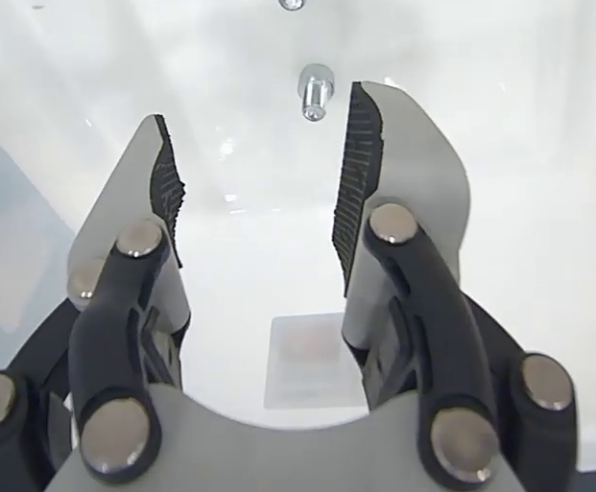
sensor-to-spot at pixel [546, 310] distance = 262 mm
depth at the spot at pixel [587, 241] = 217 mm
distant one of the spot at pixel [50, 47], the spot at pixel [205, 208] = the spot at pixel [205, 208]
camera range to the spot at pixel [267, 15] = 134 mm
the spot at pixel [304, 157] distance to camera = 183 mm
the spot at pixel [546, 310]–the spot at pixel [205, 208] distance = 192 mm
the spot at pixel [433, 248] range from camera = 87 mm
